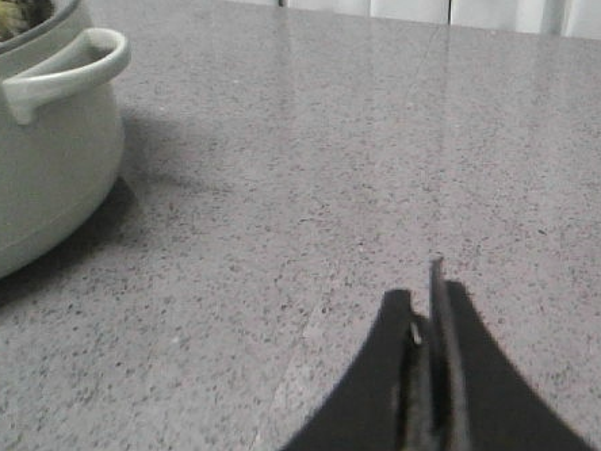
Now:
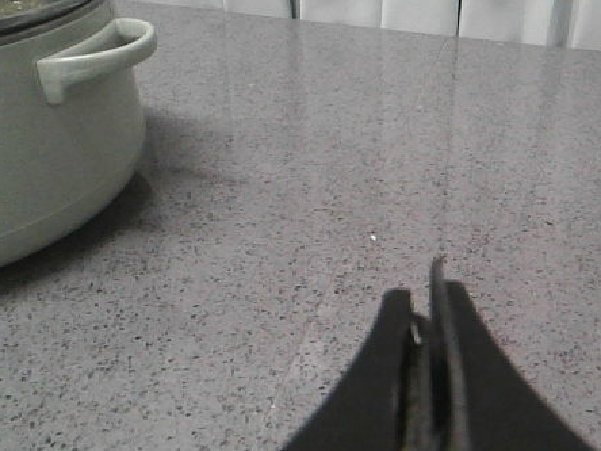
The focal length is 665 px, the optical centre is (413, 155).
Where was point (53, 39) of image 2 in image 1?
[21, 56]
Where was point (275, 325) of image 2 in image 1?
[260, 349]
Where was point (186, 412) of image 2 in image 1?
[167, 445]
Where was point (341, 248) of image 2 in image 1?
[328, 262]
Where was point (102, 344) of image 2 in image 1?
[81, 372]
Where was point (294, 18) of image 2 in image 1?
[281, 6]
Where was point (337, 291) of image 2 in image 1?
[324, 310]
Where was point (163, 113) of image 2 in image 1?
[145, 113]
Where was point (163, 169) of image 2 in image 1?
[144, 178]
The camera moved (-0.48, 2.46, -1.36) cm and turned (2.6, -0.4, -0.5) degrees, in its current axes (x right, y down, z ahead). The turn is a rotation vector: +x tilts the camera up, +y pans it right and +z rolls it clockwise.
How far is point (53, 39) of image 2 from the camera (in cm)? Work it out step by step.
In image 1: (21, 56)
Lens distortion: small
Corrected for the turn = (21, 56) rotated by (-2.6, 0.4, 0.5) degrees = (30, 84)
Shift in y = 84 − 39 = 45 px
Pixels from centre = 84 − 155 = -71 px
Depth = (focal length × move down − pixels from centre × move ahead) ÷ shift = (665 × 2.46 − (-71) × (-1.36)) ÷ 45 = (1635.9 − 96.56) ÷ 45 = 1539.34 ÷ 45 = 34.2 cm
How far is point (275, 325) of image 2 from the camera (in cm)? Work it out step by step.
In image 1: (260, 349)
Lens distortion: small
Corrected for the turn = (260, 349) rotated by (-2.6, 0.4, 0.5) degrees = (261, 381)
Shift in y = 381 − 325 = 56 px
Pixels from centre = 381 − 155 = 226 px
Depth = (focal length × move down − pixels from centre × move ahead) ÷ shift = (665 × 2.46 − 226 × (-1.36)) ÷ 56 = (1635.9 − (-307.36)) ÷ 56 = 1943.26 ÷ 56 = 34.7 cm
